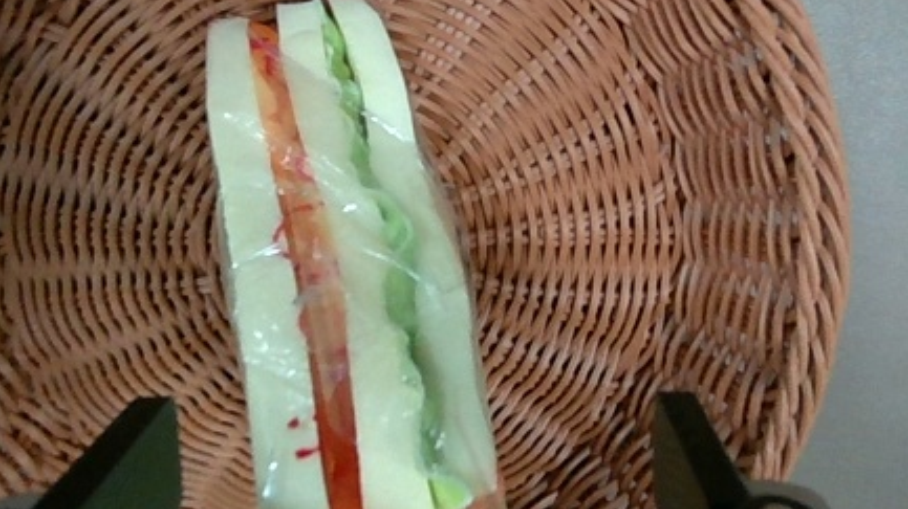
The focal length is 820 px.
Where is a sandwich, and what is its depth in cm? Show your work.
Position in the image: (336, 298)
Edges: (236, 321), (466, 284)
Apparent size = √((466 − 236)² + (321 − 284)²) = 233 px
Real size ≈ 5.3 cm
Distance = focal length × real size ÷ apparent size = 820 × 5.3 ÷ 233 = 18.7 cm
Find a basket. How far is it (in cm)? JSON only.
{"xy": [682, 45], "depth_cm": 23.2}
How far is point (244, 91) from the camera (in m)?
0.209
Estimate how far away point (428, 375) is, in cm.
18.2
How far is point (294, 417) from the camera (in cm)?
17.2
